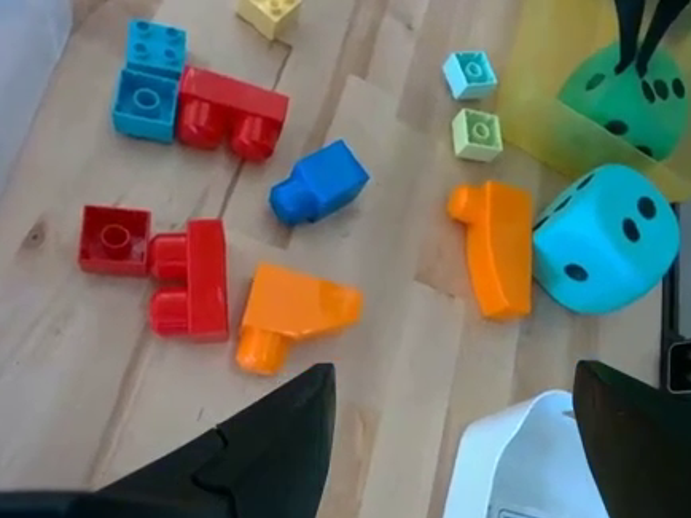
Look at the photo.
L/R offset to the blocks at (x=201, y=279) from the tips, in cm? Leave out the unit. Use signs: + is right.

-12.3

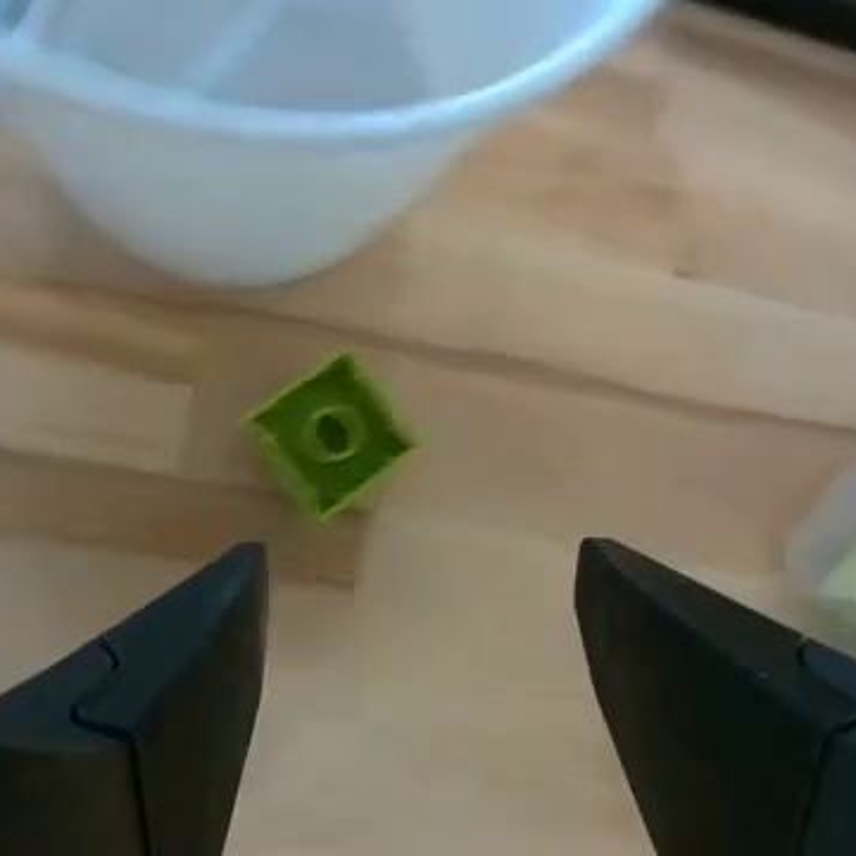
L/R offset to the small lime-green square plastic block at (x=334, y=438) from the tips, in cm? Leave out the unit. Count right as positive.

-1.7

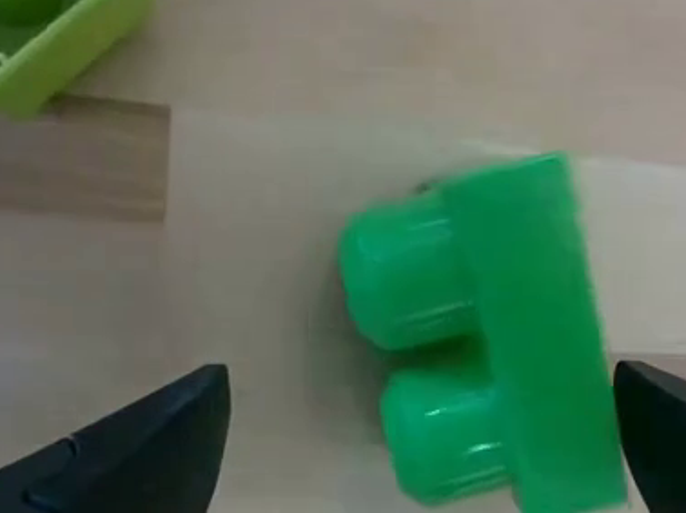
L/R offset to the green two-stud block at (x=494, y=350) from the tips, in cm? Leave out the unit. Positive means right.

1.1

